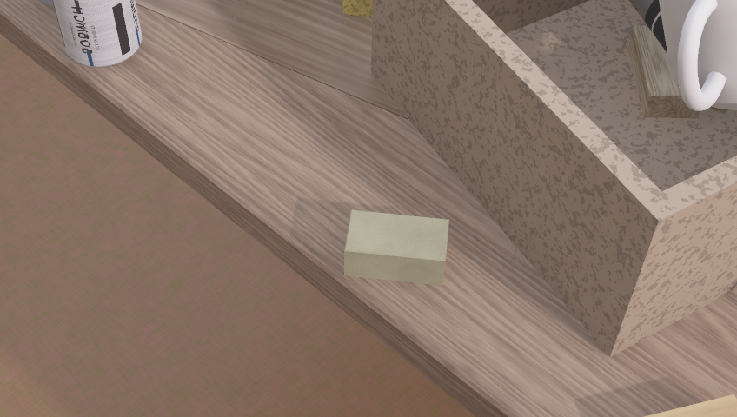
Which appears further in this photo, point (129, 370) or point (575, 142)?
point (129, 370)

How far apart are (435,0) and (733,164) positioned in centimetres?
19.1

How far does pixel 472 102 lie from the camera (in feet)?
2.046

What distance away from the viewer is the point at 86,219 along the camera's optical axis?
4.671ft

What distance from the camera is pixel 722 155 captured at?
69.2 centimetres

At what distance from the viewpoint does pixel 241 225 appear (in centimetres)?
68.5

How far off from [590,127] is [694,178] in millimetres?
57

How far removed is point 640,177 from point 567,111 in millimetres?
54

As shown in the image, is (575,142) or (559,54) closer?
(575,142)

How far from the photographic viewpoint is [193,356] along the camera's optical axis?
4.239ft

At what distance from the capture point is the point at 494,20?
0.747 metres

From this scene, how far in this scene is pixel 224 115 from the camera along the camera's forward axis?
2.339ft

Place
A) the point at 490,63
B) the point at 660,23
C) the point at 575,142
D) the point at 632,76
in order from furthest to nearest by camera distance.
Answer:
the point at 632,76 > the point at 660,23 > the point at 490,63 > the point at 575,142

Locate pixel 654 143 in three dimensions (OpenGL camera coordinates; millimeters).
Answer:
(185, 42, -698)

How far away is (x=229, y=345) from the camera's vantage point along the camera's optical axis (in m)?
1.303

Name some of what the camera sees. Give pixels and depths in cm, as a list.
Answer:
- block [654,77]: 70.6 cm

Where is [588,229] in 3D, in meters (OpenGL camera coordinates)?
(0.115, -0.011, -0.564)

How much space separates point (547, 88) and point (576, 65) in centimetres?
19.3
